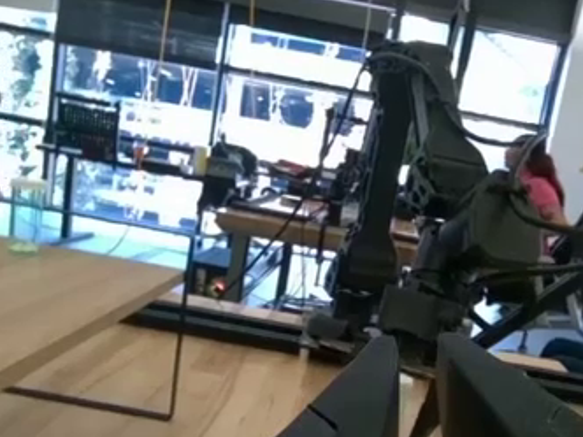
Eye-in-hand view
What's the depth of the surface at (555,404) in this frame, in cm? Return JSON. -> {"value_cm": 6.9}
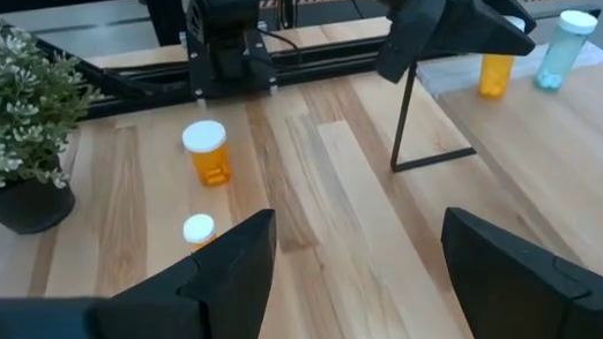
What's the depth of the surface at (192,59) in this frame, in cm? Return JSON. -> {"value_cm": 59.8}
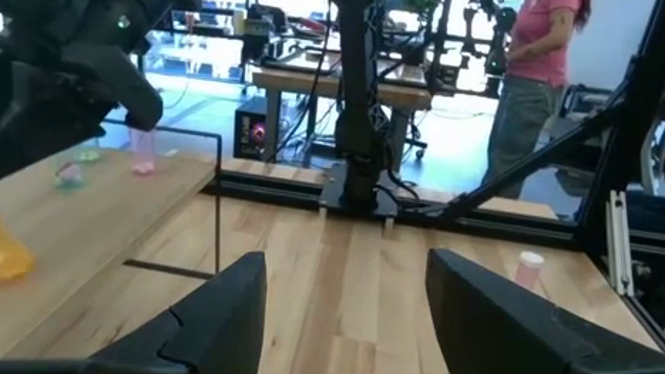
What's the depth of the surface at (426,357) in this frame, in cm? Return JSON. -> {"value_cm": 47.5}
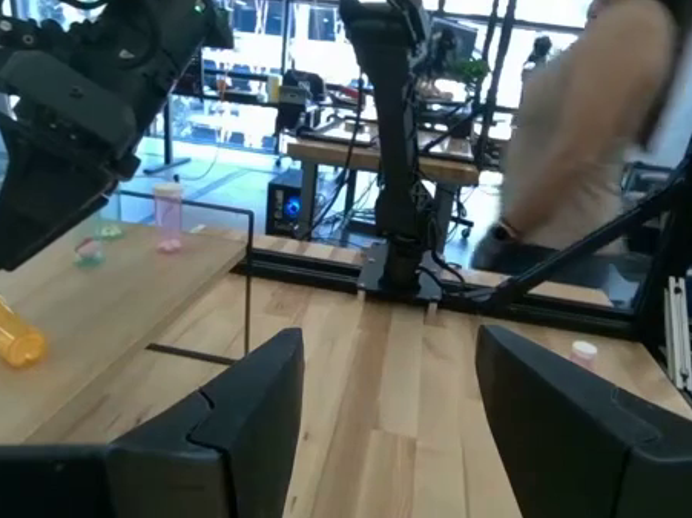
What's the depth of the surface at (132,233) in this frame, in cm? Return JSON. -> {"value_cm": 49.4}
